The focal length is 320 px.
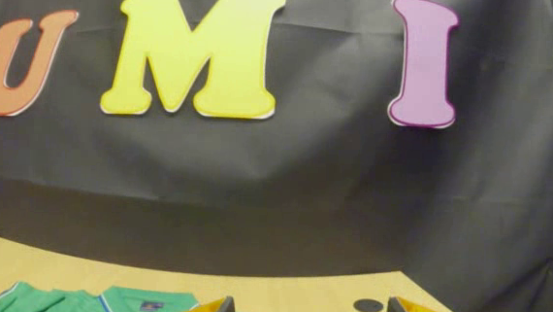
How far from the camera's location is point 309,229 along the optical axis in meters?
0.577

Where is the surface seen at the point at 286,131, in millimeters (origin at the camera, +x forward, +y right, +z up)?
(552, 18, 49)

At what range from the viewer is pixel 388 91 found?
54.8 cm

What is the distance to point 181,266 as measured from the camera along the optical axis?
22.61 inches

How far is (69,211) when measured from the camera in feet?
1.707

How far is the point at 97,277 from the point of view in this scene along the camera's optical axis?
1.590 ft

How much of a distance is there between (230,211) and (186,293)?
189 millimetres

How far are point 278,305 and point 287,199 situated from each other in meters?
0.215

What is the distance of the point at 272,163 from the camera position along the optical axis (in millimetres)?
551

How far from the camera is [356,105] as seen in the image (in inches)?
21.67

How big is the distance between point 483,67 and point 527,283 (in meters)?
0.629

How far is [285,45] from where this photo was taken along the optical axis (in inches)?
21.99

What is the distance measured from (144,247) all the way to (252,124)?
0.344 metres

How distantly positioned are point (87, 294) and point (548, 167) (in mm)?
1020

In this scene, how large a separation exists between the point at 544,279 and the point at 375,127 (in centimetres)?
67.9

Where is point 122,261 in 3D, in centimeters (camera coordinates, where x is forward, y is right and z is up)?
(55.5, -32.5, -24.0)

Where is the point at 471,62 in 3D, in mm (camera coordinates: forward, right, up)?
(559, 419, 239)

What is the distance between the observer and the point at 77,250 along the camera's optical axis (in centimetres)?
53.8
